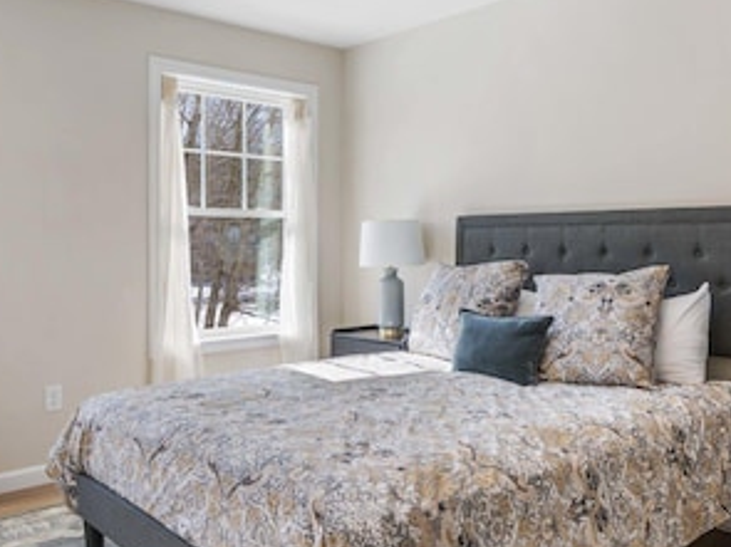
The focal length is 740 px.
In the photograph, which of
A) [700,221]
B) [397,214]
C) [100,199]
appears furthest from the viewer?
[397,214]

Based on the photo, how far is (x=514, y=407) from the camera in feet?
8.04

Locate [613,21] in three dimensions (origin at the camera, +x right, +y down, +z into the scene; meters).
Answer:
(1.16, -1.19, 3.43)

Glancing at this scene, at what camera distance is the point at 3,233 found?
354 centimetres

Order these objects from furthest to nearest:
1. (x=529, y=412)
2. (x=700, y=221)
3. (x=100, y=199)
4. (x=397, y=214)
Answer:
(x=397, y=214) > (x=100, y=199) > (x=700, y=221) > (x=529, y=412)

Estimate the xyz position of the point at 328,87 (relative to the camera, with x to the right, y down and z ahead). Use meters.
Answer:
(-0.25, -1.24, 4.86)

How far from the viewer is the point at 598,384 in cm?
280

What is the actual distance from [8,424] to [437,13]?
10.2 ft

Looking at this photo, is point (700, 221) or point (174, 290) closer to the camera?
point (700, 221)

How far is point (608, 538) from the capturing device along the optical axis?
2.07m

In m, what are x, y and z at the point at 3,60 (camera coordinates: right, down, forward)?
(-1.74, -1.03, 3.50)

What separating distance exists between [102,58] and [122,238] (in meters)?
0.95

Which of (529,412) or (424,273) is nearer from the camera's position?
(529,412)

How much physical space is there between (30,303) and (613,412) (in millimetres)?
2755

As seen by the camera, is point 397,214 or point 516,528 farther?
point 397,214

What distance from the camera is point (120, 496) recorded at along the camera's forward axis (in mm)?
2432

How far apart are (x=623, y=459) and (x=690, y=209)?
4.68 ft

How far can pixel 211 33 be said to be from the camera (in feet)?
14.0

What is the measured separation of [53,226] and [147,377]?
961 millimetres

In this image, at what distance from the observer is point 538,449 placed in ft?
6.65

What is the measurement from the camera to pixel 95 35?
3796 millimetres

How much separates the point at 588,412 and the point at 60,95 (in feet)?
9.58

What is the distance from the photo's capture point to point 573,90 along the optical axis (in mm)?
3623
